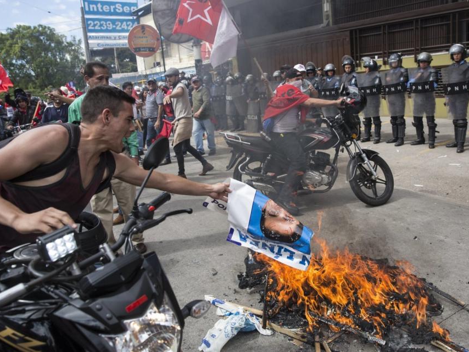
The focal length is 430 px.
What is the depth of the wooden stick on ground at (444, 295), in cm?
315.0
